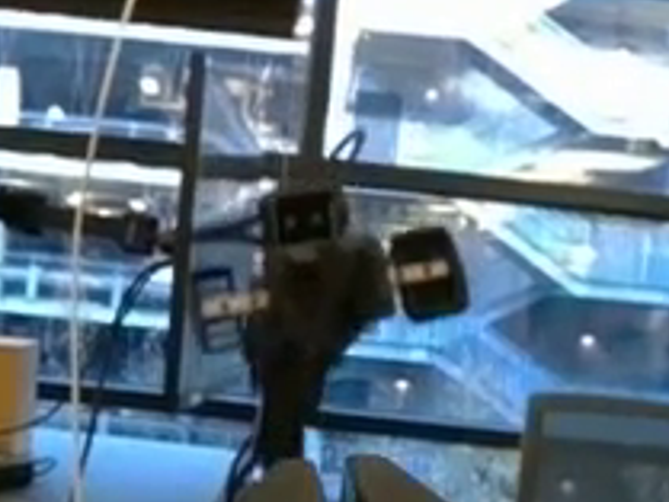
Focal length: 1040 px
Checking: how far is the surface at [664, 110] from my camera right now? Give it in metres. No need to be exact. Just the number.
3.47

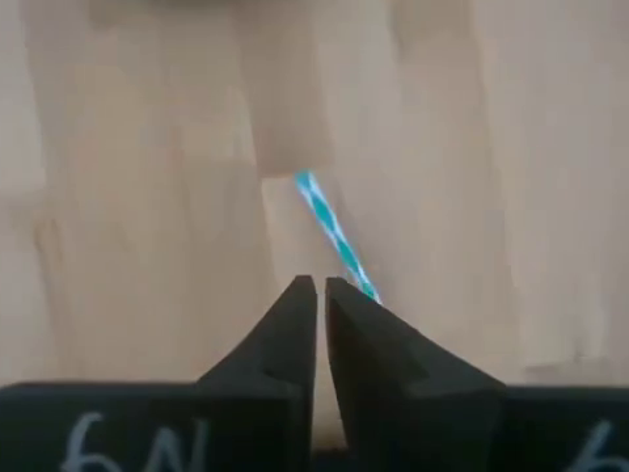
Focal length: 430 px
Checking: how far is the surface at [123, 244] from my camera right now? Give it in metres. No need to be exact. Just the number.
0.27

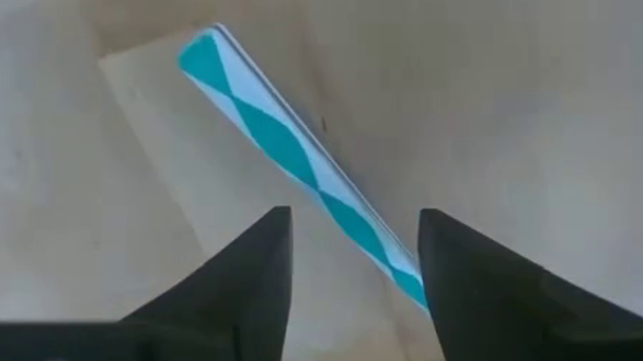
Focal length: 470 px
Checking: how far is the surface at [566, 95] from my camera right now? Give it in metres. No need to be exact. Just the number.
0.11

